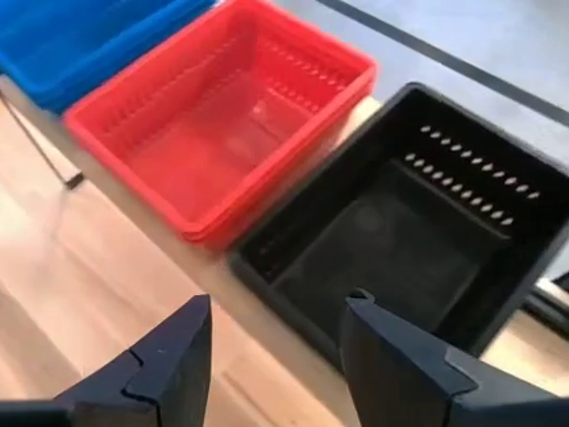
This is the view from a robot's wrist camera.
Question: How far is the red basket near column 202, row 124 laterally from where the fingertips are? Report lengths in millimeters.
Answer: Should be 37 millimeters left.

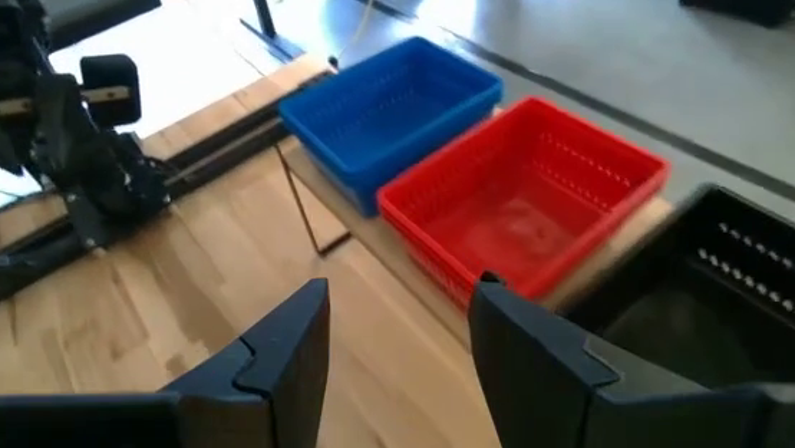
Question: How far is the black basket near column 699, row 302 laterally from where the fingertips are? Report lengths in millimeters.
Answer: Should be 201 millimeters right.

